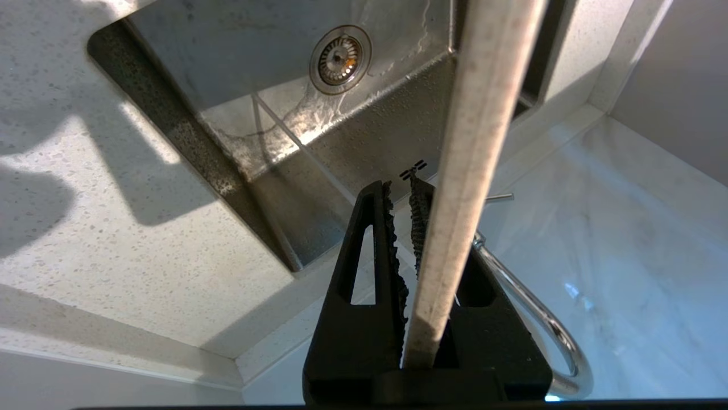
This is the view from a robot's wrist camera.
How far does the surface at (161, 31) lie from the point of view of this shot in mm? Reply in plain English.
It's about 427 millimetres away.

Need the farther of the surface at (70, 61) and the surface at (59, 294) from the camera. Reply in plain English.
That's the surface at (59, 294).

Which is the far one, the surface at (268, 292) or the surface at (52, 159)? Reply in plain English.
The more distant is the surface at (268, 292).

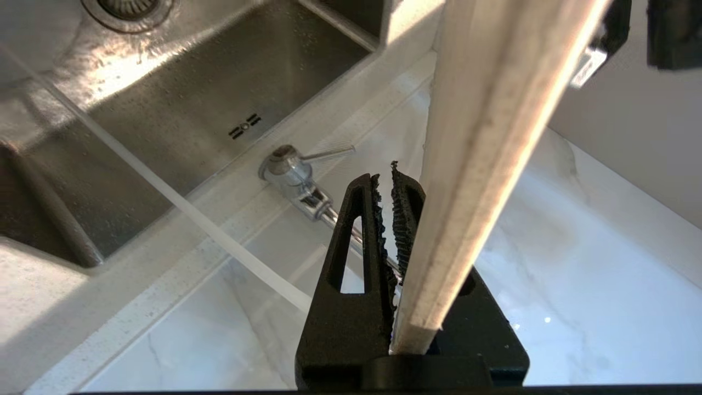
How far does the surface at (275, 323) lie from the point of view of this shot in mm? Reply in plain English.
It's about 494 millimetres away.

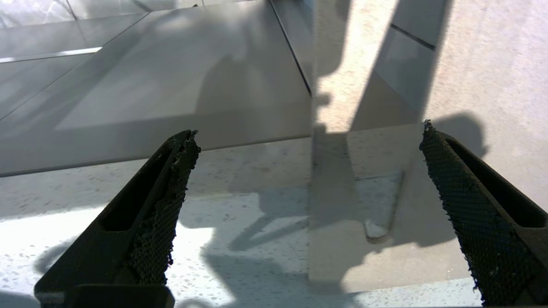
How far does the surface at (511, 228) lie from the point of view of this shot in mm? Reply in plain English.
It's about 66 millimetres away.

